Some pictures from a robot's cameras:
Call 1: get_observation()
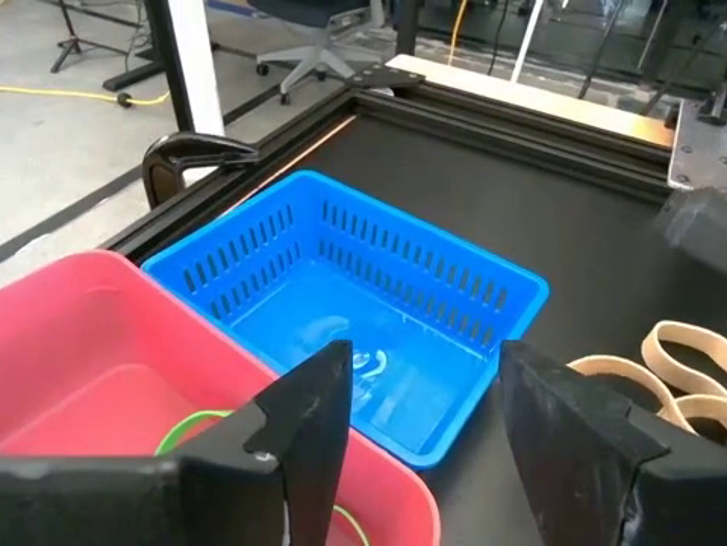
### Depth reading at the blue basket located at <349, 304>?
0.281m

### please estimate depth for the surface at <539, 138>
0.435m

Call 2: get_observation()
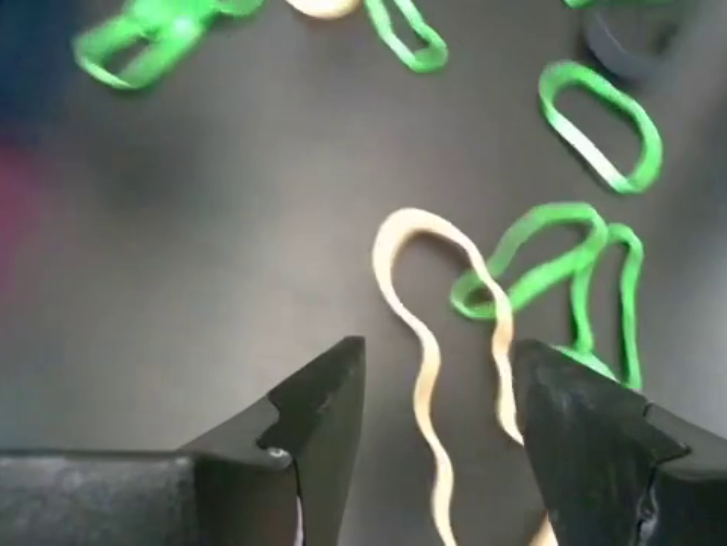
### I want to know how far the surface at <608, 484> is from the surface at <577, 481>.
0.008m

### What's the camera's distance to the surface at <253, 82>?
0.258m

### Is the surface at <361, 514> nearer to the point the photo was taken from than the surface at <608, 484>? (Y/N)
N

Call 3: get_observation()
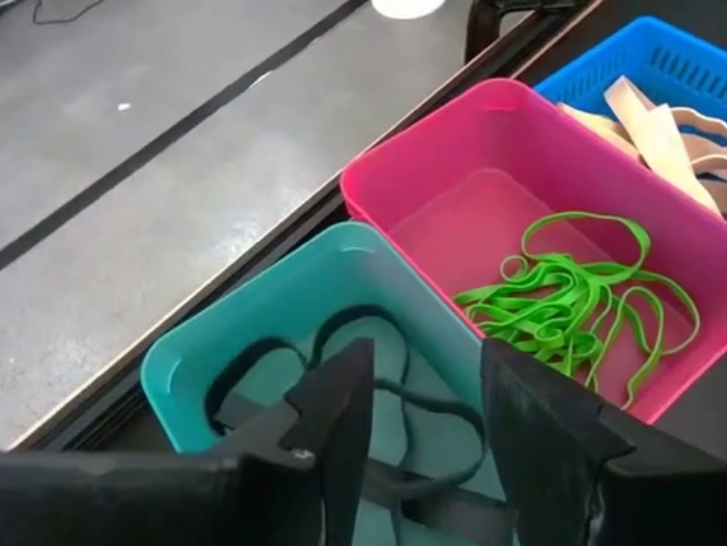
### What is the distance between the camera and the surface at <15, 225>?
1.496m

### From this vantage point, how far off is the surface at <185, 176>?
1.504m

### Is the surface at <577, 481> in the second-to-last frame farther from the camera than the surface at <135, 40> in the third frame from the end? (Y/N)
N

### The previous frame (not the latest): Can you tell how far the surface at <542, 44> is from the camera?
0.263m

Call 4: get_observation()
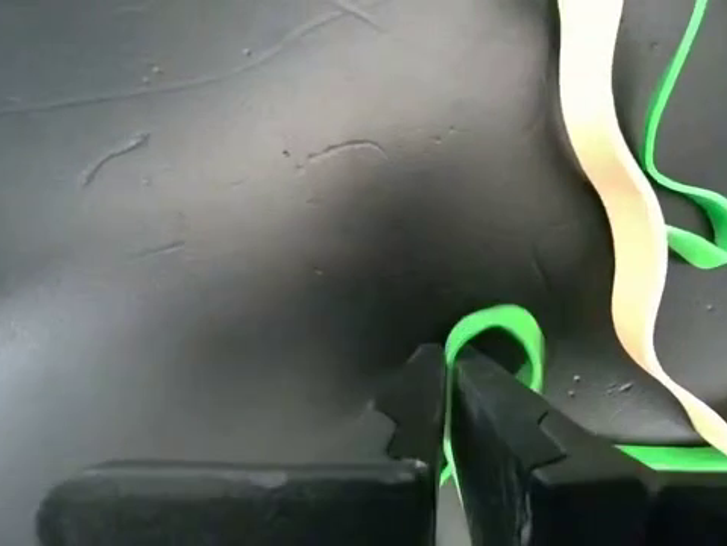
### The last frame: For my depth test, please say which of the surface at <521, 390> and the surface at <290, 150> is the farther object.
the surface at <290, 150>

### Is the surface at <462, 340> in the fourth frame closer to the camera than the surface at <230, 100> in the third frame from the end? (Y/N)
Y

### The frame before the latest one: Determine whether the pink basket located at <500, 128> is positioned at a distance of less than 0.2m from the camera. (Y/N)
N

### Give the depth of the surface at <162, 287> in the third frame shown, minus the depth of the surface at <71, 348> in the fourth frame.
1.179m

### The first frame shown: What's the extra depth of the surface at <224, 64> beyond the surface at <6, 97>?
0.448m

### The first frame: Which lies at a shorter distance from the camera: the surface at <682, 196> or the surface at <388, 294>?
the surface at <682, 196>

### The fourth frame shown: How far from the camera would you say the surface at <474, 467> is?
0.069m

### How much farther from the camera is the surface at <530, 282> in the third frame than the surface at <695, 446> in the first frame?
0.218m

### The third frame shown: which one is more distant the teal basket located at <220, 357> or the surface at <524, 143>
the surface at <524, 143>

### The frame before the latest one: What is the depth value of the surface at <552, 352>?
0.251m

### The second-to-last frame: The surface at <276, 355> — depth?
0.270m

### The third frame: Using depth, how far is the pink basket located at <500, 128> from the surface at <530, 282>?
0.100m

